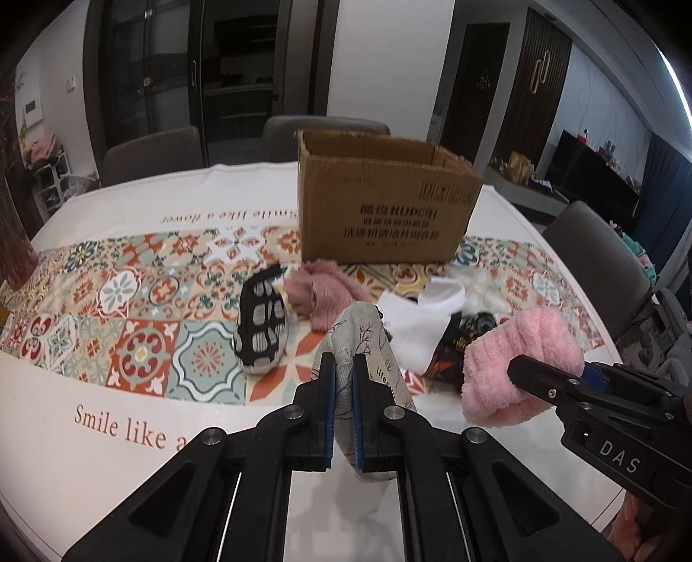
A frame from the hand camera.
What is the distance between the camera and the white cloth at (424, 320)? 10.9 inches
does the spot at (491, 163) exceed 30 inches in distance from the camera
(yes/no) yes
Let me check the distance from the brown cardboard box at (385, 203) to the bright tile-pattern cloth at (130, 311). 14.1 inches
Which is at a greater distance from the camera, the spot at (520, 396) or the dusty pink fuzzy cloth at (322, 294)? the dusty pink fuzzy cloth at (322, 294)
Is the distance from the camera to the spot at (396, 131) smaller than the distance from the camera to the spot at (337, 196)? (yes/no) no
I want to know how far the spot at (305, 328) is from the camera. 11.5 inches
